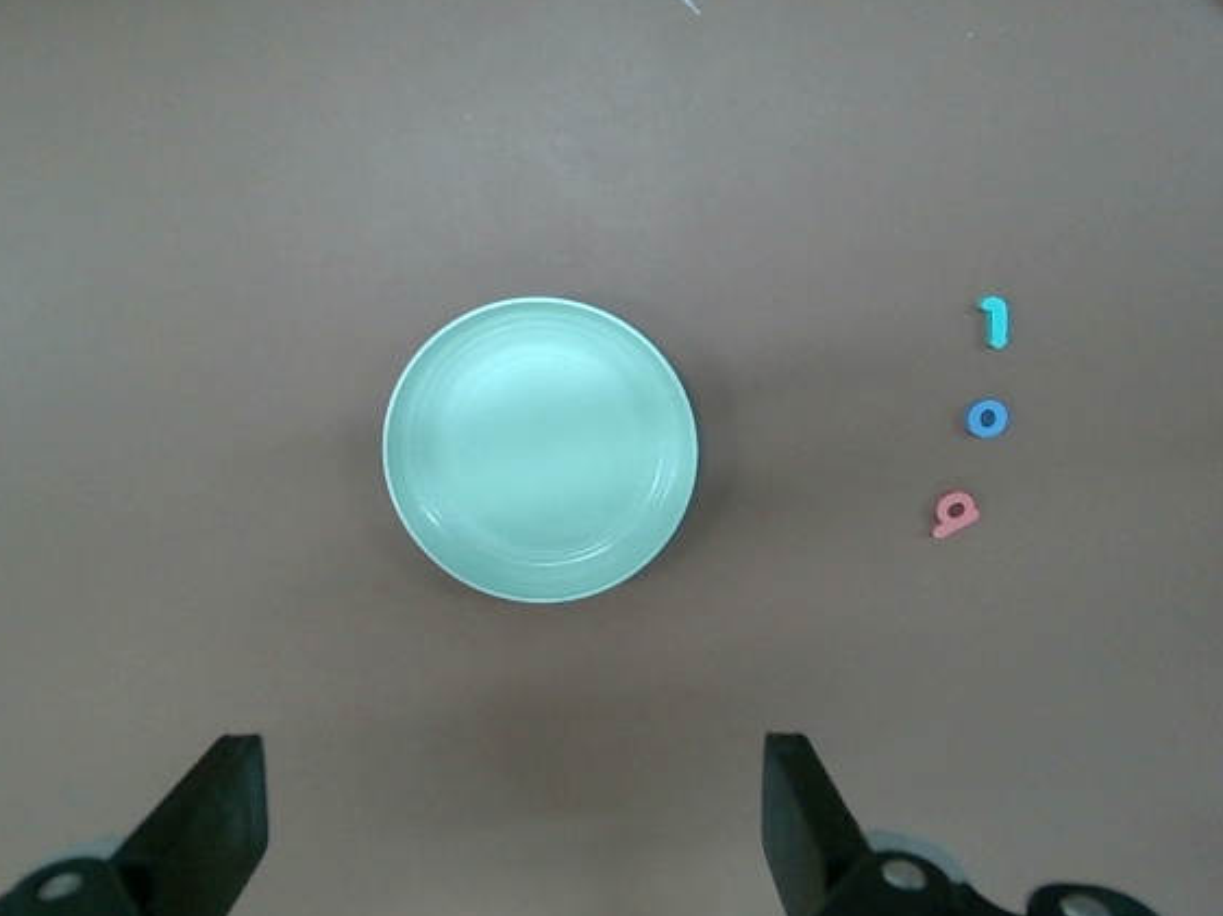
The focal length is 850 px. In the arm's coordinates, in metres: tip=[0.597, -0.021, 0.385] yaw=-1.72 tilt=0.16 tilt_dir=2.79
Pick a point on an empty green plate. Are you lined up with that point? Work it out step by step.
Empty green plate: at (540, 451)
Where the gripper would land: (573, 384)
Offset right in the picture ≈ -0.023 m
Offset up in the picture ≈ -0.044 m
Picture right, in the arm's axes = (cos(yaw), sin(yaw)) = (cos(-1.72), sin(-1.72)) = (-0.149, -0.989)
Picture up, in the arm's axes = (-sin(yaw), cos(yaw)) = (0.989, -0.149)
Move = offset right × picture right + offset up × picture up = -0.023 × (-0.149, -0.989) + (-0.044) × (0.989, -0.149) = (-0.040, 0.029) m
New position = tip + move = (0.597, -0.021) + (-0.040, 0.029) = (0.557, 0.008) m
Distance to move = √((-0.040)² + 0.029²) = 0.049 m
Lined up (within 0.02 m)? 0.049 ≥ 0.02, so no
